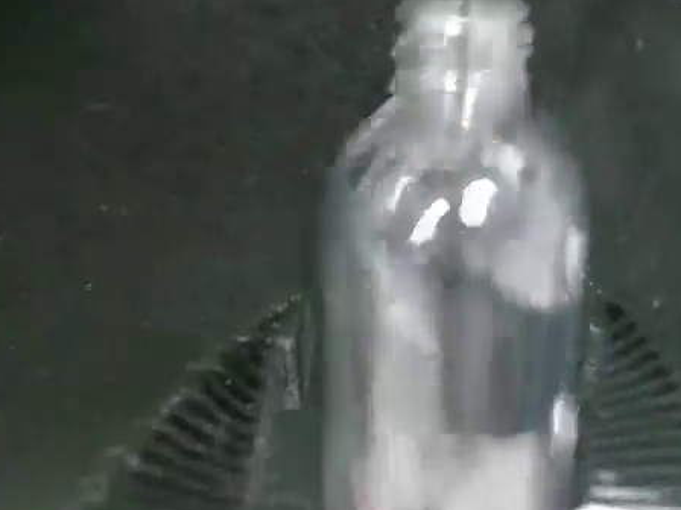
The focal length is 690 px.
- Please report the distance between the lens and point (403, 29). Answer in millimetres. Answer in a sentence.
- I'd estimate 121 millimeters.
- Please report the distance between the lens and point (651, 170). Answer in millimetres. Answer in a sentence.
- I'd estimate 127 millimeters.
- Please report the distance between the lens and point (108, 269). Answer in millimetres. Answer in a sentence.
- I'd estimate 139 millimeters.
- Please report the distance between the lens and point (671, 287). Answer in millimetres. Answer in a sentence.
- I'd estimate 134 millimeters.
- Please report the distance between the lens and point (253, 374). Answer in millimetres. Answer in a sentence.
- I'd estimate 107 millimeters.
- Please report the distance between the lens and point (75, 266). Answer in millimetres. Answer in a sentence.
- I'd estimate 139 millimeters.
- what is distance of point (157, 448) to the camera
Answer in millimetres. Tell me briefly.
- Roughly 95 millimeters from the viewpoint.
- How far is point (651, 170) to point (75, 266)? Answer in millimetres. Tell me briefly.
- Close to 112 millimeters.
